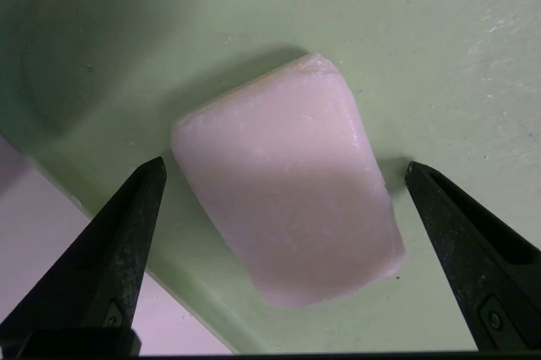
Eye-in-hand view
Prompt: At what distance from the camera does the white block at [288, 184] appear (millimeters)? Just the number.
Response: 102

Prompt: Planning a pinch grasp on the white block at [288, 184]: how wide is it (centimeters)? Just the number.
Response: 6

